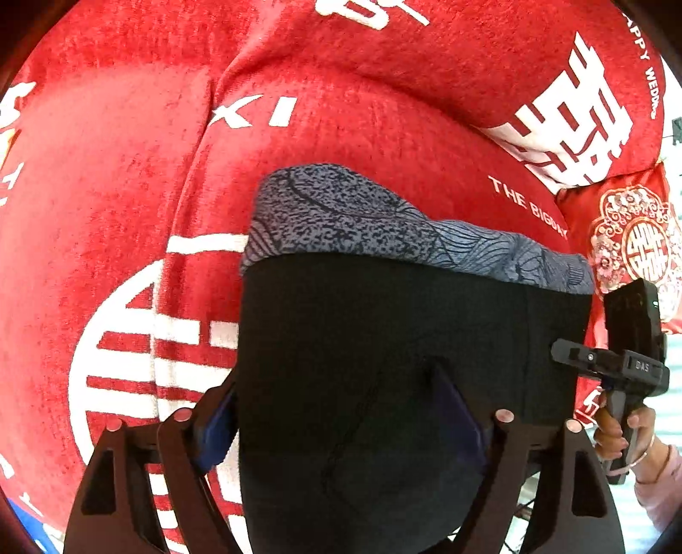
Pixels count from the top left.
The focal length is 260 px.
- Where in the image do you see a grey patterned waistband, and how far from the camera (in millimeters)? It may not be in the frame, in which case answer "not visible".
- (x=362, y=217), 91 mm
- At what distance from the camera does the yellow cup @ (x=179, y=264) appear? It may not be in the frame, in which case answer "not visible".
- not visible
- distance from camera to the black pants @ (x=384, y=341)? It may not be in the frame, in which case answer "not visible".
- 94 mm
